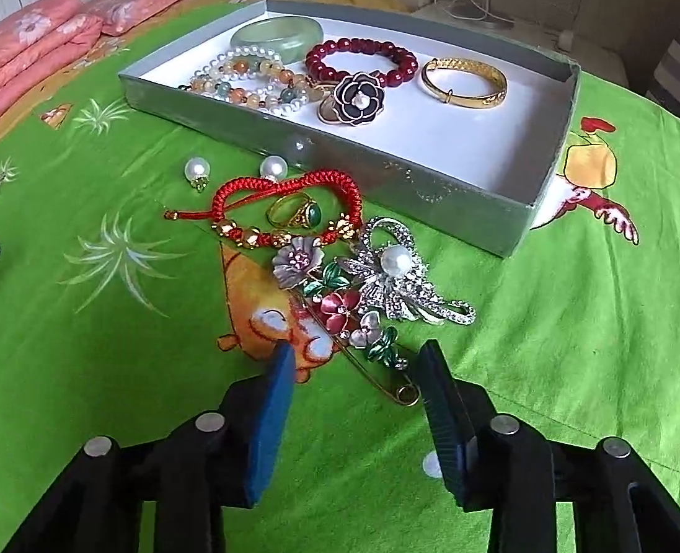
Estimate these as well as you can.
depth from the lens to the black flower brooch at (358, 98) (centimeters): 19.1
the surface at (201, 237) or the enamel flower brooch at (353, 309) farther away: surface at (201, 237)
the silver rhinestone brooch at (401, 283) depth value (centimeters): 14.0
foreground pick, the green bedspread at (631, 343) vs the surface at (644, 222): green bedspread at (631, 343)
